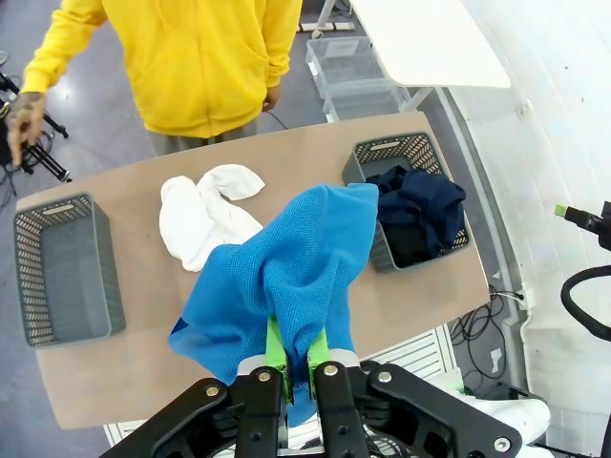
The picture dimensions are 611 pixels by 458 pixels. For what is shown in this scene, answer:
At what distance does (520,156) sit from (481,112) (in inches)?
15.75

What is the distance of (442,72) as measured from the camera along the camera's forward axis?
3.413ft

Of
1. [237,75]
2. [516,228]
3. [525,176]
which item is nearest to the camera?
[237,75]

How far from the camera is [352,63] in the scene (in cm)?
204.3

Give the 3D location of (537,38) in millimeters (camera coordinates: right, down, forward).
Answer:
(1192, -985, 1271)

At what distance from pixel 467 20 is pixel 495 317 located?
5.383 feet

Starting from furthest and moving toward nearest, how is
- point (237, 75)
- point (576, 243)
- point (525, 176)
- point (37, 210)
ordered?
point (525, 176) → point (576, 243) → point (237, 75) → point (37, 210)

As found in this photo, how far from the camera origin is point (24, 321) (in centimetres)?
52.9

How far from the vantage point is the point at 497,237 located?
1930 millimetres

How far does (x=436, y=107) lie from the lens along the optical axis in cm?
209.9

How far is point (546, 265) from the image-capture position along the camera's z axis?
63.61 inches

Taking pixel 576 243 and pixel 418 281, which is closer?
pixel 418 281

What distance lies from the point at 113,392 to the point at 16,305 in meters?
1.298

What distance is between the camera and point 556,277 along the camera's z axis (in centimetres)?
155.6

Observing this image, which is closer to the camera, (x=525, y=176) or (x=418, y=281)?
(x=418, y=281)

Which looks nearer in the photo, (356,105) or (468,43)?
(468,43)

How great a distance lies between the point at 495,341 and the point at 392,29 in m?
1.779

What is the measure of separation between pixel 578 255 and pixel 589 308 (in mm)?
295

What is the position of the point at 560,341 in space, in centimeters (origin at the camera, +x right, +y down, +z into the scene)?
(139.6, 59.7, 144.4)

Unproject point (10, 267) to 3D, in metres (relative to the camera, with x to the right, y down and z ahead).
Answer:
(-1.599, 0.196, 1.374)

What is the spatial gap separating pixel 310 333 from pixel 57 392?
0.839 metres

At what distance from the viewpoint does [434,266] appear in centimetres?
85.8

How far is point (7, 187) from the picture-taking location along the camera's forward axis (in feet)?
4.765
